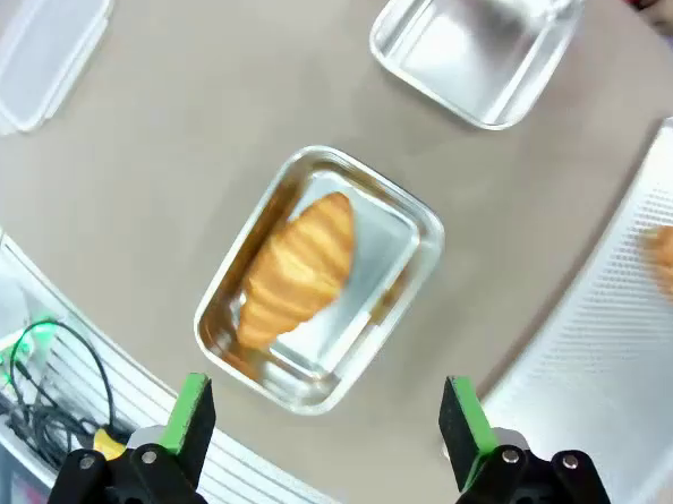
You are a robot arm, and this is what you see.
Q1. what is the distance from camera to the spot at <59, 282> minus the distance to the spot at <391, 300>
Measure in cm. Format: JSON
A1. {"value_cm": 6.2}

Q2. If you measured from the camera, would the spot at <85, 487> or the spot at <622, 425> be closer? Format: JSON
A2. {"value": "spot at <85, 487>"}

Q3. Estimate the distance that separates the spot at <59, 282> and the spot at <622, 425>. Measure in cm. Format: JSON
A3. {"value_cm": 62.5}

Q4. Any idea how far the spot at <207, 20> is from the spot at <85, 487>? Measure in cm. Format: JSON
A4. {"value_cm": 37.9}

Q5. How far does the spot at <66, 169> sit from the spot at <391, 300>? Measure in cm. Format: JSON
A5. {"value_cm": 34.8}

